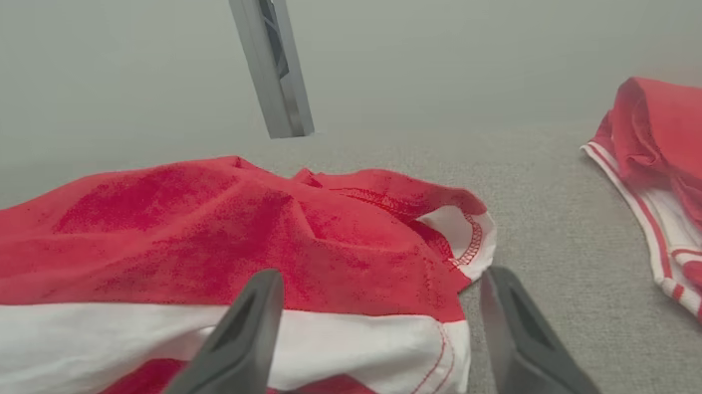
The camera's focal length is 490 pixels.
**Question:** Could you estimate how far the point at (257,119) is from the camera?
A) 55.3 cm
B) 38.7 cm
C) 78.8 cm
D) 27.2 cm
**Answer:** C

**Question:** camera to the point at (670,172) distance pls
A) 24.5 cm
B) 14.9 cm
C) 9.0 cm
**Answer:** A

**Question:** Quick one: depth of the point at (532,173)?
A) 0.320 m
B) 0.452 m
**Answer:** A

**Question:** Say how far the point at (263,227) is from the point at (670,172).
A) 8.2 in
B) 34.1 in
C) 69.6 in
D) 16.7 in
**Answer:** A

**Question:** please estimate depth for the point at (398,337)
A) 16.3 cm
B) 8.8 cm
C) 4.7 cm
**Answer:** A

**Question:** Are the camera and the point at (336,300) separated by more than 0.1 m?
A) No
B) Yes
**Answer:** B

